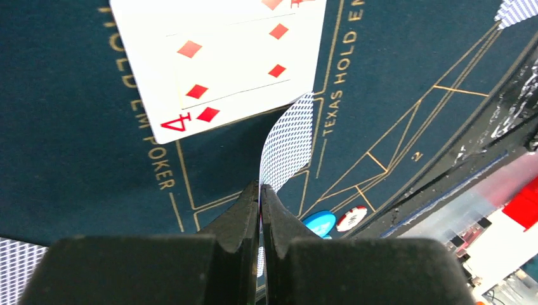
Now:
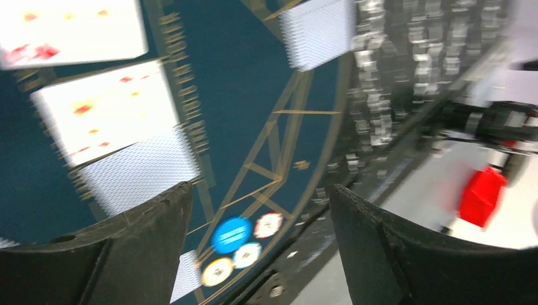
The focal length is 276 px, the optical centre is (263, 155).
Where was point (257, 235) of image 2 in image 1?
[339, 229]
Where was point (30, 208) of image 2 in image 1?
[76, 203]
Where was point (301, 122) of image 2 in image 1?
[448, 104]
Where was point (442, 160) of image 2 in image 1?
[530, 158]
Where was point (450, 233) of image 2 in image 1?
[487, 226]
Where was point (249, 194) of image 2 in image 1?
[348, 187]
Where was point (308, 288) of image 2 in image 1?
hidden
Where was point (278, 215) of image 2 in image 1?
[366, 210]
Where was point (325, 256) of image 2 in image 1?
hidden
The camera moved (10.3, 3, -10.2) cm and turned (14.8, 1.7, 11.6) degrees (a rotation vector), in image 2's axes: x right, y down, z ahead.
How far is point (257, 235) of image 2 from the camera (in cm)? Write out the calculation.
In image 1: (339, 229)
Lens distortion: small
With the camera's turn undone = (339, 229) rotated by (-14.8, -1.7, -11.6) degrees = (360, 293)
Shift in x = 360 - 257 = 103 px
Pixels from centre = 360 - 263 = 97 px
Depth = (focal length * move right - pixels from centre * move ahead) / shift = (276 * 10.3 - 97 * (-10.2)) / 103 = (2842.8 - (-989.4)) / 103 = 3832.2 / 103 = 37.2 cm
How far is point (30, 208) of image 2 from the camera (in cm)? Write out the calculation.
In image 1: (76, 203)
Lens distortion: small
With the camera's turn undone = (76, 203) rotated by (-14.8, -1.7, -11.6) degrees = (66, 327)
Shift in y = 327 - 208 = 119 px
Pixels from centre = 327 - 155 = 172 px
Depth = (focal length * move down - pixels from centre * move ahead) / shift = (276 * 3 - 172 * (-10.2)) / 119 = (828 - (-1754.4)) / 119 = 2582.4 / 119 = 21.7 cm
